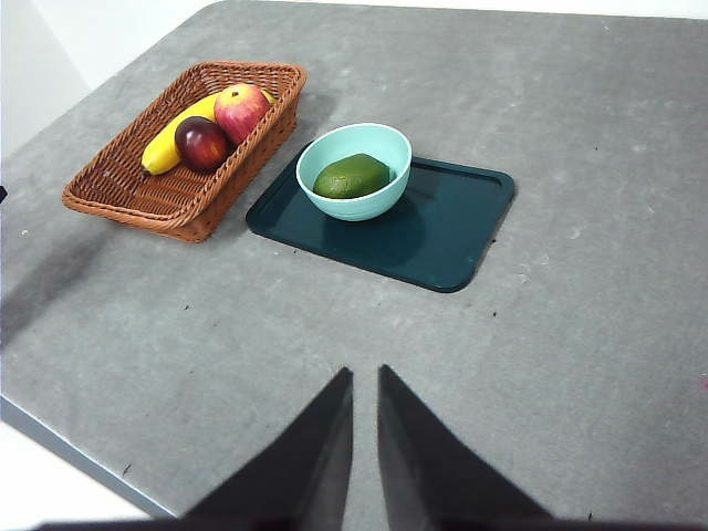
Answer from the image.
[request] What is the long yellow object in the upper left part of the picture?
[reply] A banana
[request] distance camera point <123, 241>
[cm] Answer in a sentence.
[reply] The range from the camera to point <123, 241> is 59.1 centimetres.
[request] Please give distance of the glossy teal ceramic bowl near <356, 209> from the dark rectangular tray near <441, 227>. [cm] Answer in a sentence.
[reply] The actual distance between the glossy teal ceramic bowl near <356, 209> and the dark rectangular tray near <441, 227> is close to 8.9 centimetres.
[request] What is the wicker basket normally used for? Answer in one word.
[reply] Storage
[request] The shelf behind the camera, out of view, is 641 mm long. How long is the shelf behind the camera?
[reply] 641 mm
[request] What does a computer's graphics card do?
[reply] It produces the images that are shown on the screen.
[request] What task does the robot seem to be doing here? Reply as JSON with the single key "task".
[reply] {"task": "sorting or moving fruit between containers"}
